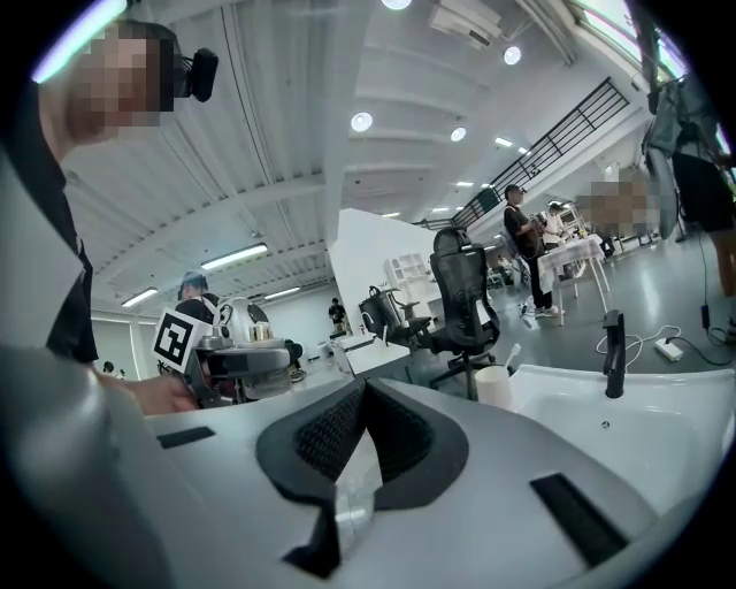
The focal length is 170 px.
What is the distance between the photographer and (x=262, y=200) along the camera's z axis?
1.725m

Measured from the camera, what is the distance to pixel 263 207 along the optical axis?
2046 millimetres

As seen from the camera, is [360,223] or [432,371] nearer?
[432,371]

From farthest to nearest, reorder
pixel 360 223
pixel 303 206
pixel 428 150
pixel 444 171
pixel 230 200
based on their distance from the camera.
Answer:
pixel 444 171 → pixel 428 150 → pixel 360 223 → pixel 303 206 → pixel 230 200

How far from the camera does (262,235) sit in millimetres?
2175

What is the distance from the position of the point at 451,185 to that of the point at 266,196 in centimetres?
692.8

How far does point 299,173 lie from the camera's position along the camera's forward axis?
175.3 centimetres

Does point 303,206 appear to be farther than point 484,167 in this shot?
No

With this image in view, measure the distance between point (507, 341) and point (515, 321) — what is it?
70.4cm

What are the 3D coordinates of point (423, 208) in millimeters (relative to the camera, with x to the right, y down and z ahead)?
(2619, -3852, 7326)

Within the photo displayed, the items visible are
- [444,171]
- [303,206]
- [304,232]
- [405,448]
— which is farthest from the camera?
[444,171]

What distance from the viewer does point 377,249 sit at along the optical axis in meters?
4.017

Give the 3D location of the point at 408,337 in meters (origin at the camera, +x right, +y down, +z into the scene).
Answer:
(0.589, 0.642, 2.356)

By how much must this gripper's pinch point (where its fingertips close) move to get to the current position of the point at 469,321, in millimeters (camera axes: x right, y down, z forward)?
(671, 137, 908)

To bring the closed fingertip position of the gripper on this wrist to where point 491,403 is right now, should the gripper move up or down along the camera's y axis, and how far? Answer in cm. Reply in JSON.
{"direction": "down", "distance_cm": 21.0}

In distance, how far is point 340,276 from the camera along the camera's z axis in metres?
3.442

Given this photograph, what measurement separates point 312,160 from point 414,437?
2.305m

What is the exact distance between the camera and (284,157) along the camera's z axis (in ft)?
4.757

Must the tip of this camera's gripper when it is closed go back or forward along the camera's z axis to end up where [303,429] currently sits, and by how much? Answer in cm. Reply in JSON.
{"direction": "back", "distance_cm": 4.7}

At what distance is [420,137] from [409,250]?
160.35 inches

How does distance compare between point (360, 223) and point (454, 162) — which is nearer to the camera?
point (360, 223)

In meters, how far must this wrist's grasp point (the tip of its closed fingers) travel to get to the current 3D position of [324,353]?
5.759

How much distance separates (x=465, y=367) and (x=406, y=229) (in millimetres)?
4063

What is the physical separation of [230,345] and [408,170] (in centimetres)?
788.3

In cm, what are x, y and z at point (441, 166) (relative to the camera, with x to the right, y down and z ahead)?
(291.5, -496.6, 562.7)

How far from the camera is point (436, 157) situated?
17.927 ft

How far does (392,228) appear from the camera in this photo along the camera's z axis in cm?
438.5
